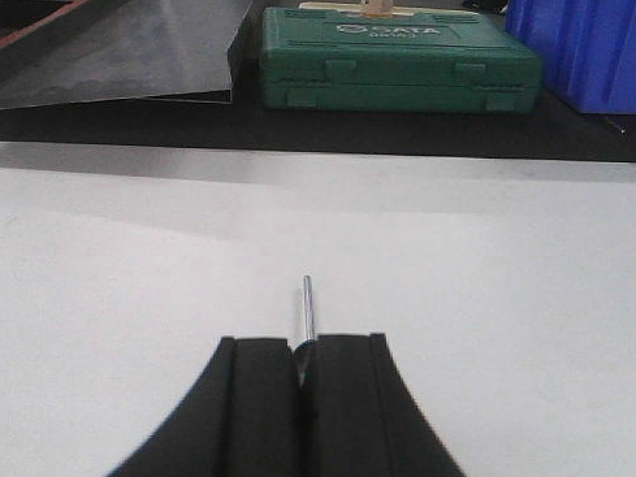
**Question:** how about the surface at (425, 330), is it farther than 30 centimetres from the camera
Answer yes or no.
**Answer:** yes

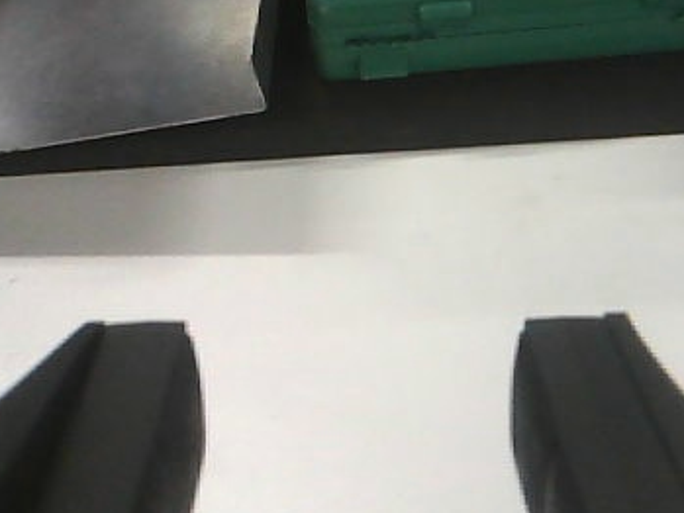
**Question:** how about the surface at (332, 61), is it farther than 50 centimetres from the camera
Answer yes or no.
**Answer:** yes

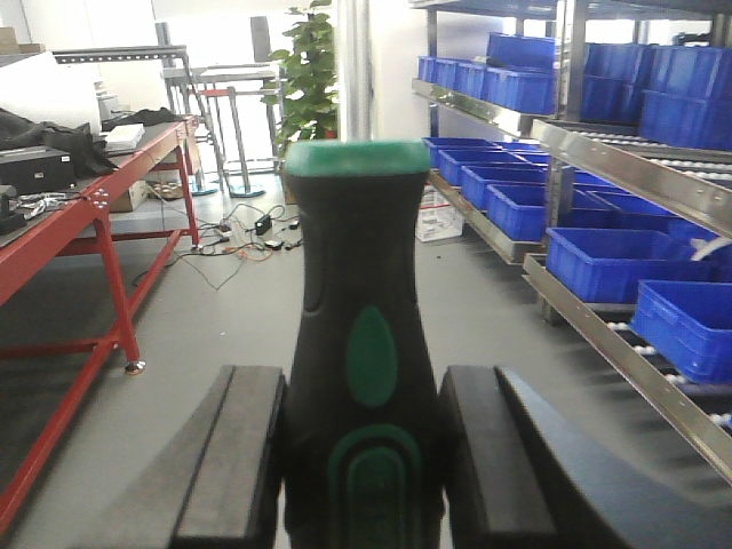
**Question:** how about the surface at (655, 135), is it farther than 80 centimetres from the camera
Answer yes or no.
**Answer:** yes

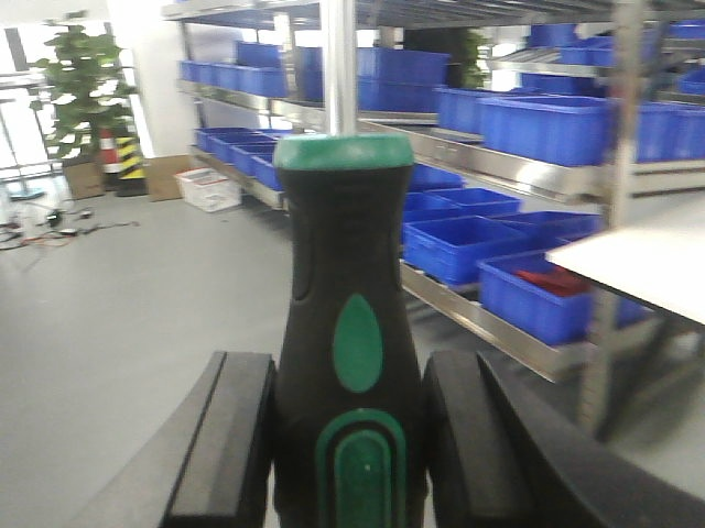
**Question:** how about the surface at (378, 299), is it farther than 5 centimetres from the camera
Answer yes or no.
**Answer:** yes

